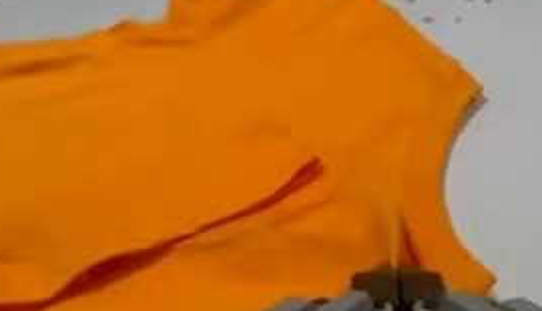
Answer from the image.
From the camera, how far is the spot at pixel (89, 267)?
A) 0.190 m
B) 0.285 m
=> B
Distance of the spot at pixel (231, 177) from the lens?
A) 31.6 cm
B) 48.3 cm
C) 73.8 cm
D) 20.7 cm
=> A
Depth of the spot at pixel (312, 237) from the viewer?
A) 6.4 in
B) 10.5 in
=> B
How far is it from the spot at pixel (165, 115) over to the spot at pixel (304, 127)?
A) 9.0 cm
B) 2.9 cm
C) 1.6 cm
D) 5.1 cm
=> A
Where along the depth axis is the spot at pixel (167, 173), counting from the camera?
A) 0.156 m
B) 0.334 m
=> B
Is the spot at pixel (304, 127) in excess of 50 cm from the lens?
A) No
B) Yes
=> A
